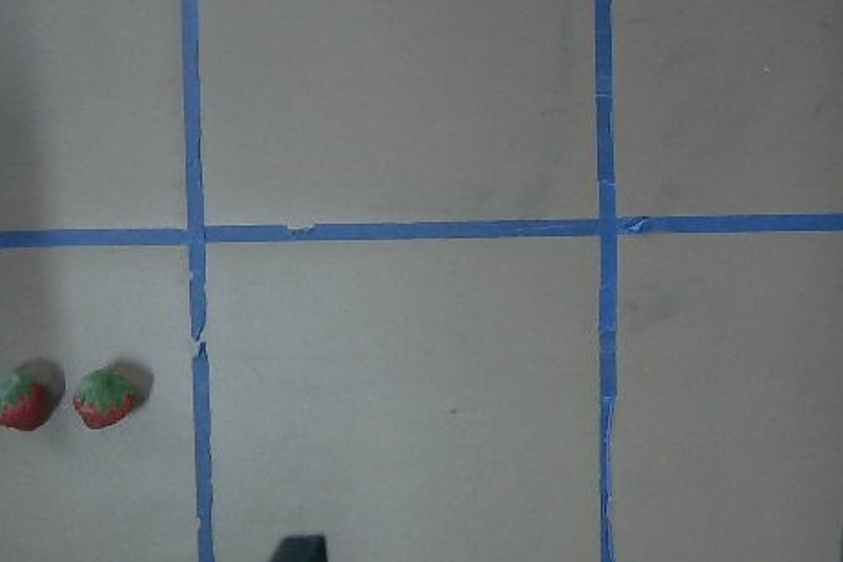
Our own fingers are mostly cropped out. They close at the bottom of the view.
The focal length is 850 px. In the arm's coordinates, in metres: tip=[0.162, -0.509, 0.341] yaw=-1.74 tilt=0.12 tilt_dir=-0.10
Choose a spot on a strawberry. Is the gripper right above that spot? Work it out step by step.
Strawberry: at (106, 397)
Spot straight below the gripper: (548, 350)
Error right in the picture ≈ -0.253 m
Error up in the picture ≈ -0.020 m
Picture right, in the arm's axes = (cos(yaw), sin(yaw)) = (cos(-1.74), sin(-1.74)) = (-0.168, -0.986)
Picture up, in the arm's axes = (-sin(yaw), cos(yaw)) = (0.986, -0.168)
Move = error right · picture right + error up · picture up = -0.253 · (-0.168, -0.986) + (-0.020) · (0.986, -0.168) = (0.023, 0.253) m
Goal = tip + move = (0.162, -0.509) + (0.023, 0.253) = (0.185, -0.256) m
Length of the move = √(0.023² + 0.253²) = 0.254 m
Lined up (within 0.02 m)? 0.254 ≥ 0.02, so no
